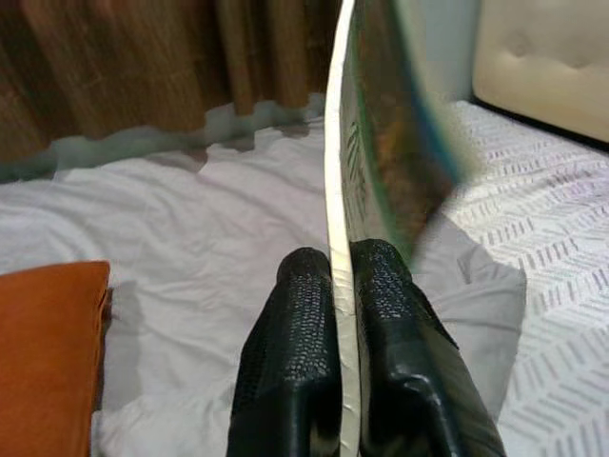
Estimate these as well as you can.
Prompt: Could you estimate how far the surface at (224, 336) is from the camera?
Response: 48.7cm

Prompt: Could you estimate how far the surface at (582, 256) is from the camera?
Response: 55.2cm

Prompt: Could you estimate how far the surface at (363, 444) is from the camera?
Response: 6.7cm

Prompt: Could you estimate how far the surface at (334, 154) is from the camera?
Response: 9.3cm

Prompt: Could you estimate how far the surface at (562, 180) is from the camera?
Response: 72.1cm

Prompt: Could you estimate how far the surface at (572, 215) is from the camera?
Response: 62.9cm

